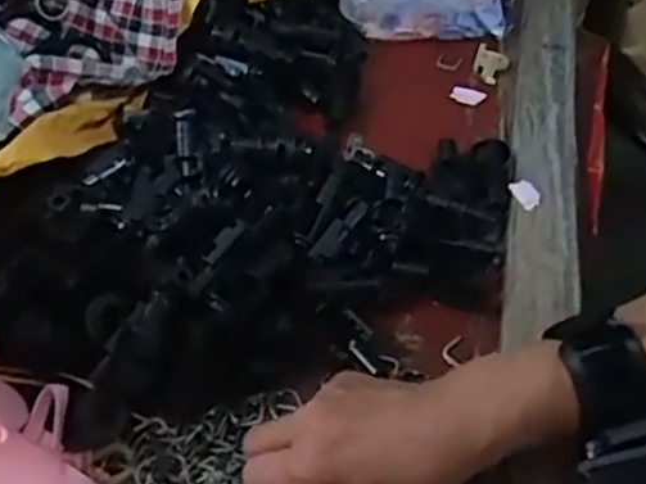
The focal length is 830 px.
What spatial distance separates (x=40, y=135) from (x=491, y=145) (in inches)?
11.10

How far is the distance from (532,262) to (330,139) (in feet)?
0.603

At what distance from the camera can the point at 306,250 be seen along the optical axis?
0.503m

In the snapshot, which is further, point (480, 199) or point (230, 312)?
point (480, 199)

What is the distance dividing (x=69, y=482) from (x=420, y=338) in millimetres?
205

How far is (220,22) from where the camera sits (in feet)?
2.013

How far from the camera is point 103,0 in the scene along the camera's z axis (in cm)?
60.6

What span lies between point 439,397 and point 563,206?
18.8 cm

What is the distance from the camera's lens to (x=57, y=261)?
0.473 m

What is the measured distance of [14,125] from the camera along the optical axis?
20.24 inches

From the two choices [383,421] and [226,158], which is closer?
[383,421]

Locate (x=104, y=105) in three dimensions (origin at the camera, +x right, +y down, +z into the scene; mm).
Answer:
(-148, -93, 562)

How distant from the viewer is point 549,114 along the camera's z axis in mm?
577

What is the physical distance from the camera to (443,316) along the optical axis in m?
0.495

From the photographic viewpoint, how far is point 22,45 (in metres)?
0.593

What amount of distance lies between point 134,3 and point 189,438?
32.7cm

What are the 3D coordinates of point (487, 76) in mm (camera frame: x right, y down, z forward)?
(126, -127, 626)

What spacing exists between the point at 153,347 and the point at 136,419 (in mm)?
39

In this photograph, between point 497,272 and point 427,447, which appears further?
point 497,272

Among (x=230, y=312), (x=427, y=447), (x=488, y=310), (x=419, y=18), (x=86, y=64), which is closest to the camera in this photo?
(x=427, y=447)

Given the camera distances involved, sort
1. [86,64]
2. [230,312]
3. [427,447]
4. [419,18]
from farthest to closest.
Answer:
[419,18] → [86,64] → [230,312] → [427,447]

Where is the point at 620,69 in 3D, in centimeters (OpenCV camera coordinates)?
(48.5, -28.0, 132.1)

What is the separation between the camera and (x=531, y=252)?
50.0 cm
